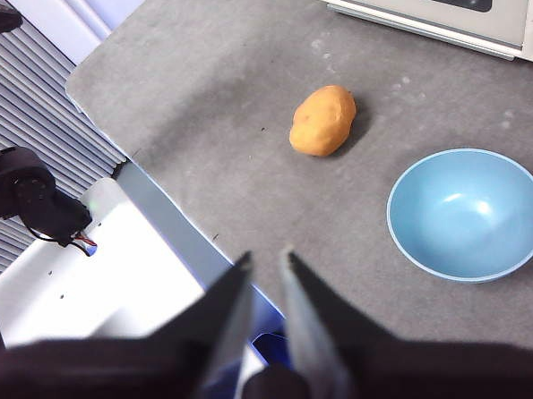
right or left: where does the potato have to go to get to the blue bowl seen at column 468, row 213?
right
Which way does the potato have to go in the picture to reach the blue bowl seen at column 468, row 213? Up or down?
down
